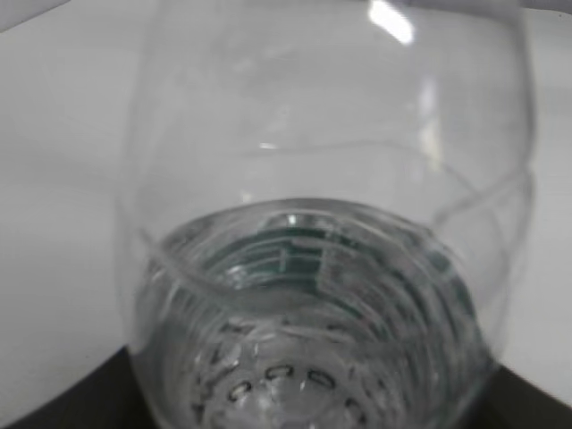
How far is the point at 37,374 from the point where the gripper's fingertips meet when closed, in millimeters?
101

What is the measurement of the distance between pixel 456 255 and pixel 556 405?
15.4 centimetres

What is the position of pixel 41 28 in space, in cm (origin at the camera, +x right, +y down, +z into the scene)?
(-23.8, -16.7, 43.2)

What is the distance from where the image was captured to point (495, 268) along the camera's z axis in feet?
0.691

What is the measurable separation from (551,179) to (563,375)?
139mm

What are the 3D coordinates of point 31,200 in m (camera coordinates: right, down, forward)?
(-0.133, 0.000, 0.231)

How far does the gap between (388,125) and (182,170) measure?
15.2 cm

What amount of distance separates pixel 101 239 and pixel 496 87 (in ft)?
1.077

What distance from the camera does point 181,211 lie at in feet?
0.772

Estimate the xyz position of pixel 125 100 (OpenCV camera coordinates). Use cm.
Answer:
(-11.8, -7.3, 32.6)

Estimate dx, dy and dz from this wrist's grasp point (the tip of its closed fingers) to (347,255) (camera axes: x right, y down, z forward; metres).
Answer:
(0.023, -0.012, 0.065)

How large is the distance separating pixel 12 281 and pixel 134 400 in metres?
0.145

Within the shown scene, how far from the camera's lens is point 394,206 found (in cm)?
24.7

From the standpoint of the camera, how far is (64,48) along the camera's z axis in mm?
396

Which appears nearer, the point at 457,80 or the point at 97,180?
the point at 97,180

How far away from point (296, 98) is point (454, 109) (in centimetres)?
12.3

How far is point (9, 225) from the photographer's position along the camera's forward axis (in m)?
0.216

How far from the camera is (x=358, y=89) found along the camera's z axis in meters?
0.358

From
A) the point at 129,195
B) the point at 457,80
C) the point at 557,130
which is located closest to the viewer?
the point at 129,195

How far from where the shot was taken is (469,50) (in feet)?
1.394

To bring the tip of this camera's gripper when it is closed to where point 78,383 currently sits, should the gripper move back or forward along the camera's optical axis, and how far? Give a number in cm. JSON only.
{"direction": "back", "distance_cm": 4.0}

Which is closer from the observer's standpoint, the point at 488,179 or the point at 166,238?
the point at 166,238

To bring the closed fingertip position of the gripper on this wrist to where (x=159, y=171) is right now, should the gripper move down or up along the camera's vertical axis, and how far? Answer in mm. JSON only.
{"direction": "up", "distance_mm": 53}

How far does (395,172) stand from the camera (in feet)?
0.898

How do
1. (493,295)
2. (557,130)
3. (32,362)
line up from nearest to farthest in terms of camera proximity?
(32,362)
(493,295)
(557,130)

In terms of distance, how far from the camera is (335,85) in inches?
14.19
